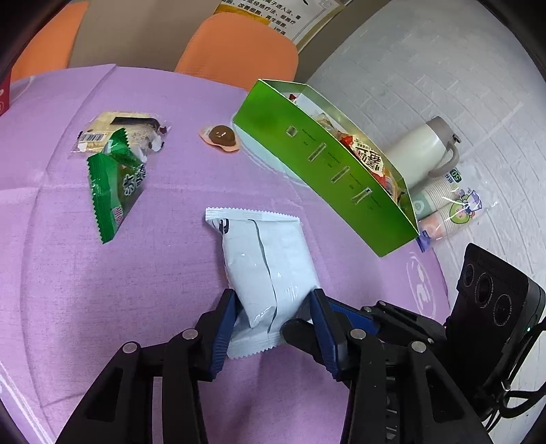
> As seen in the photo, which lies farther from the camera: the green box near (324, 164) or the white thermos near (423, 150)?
the white thermos
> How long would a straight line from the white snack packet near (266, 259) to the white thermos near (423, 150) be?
about 0.521 metres
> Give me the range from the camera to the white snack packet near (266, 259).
about 0.121 metres
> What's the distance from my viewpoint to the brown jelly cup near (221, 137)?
about 0.192 metres
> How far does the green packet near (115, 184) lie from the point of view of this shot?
about 0.092 metres
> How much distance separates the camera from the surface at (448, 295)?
about 0.432 metres
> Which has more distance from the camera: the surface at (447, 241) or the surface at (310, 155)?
the surface at (447, 241)
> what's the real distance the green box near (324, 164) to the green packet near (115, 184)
about 0.208 metres
